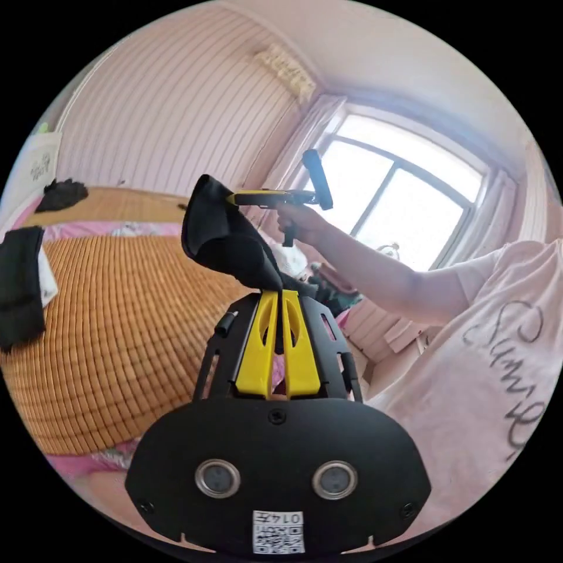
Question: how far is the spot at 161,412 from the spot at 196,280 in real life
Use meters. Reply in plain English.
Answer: It comes to 0.56 metres.

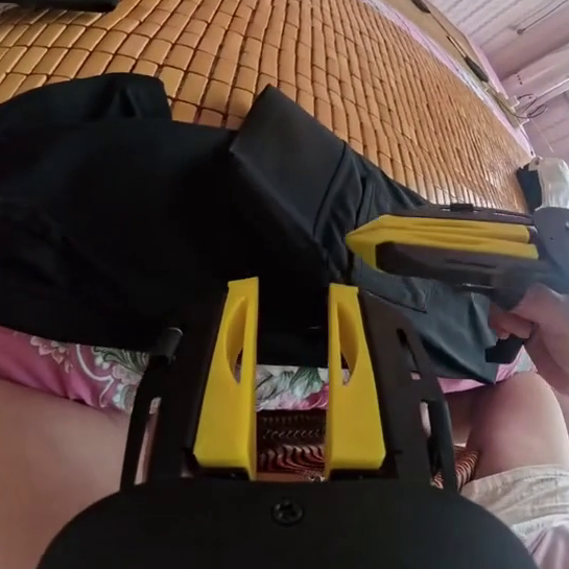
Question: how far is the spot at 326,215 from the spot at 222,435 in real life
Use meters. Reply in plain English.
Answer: It comes to 0.24 metres.

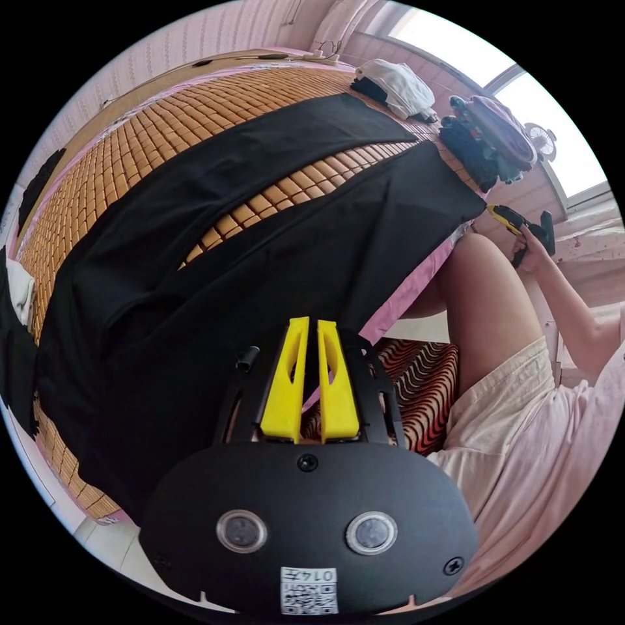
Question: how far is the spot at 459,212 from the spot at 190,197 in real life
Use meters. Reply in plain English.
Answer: It comes to 0.53 metres.

